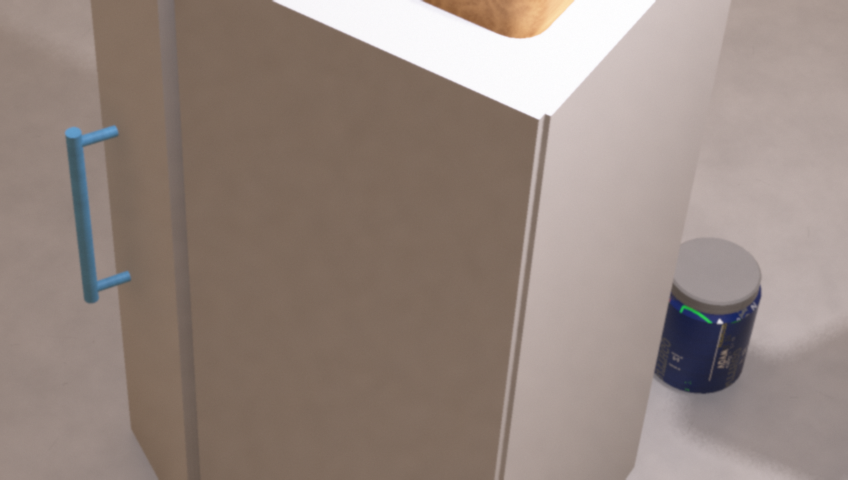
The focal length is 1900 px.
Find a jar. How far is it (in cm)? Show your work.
Location: (709, 316)
Edge pixels: (695, 392), (727, 240)
Size in pixels = √((727 − 695)² + (392 − 240)²) = 155 px
True size ≈ 13.3 cm
Depth = focal length × true size / size in pixels = 1900 × 13.3 / 155 = 163.0 cm
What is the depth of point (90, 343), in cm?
163.0
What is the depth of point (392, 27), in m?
1.052
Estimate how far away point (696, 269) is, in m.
1.567
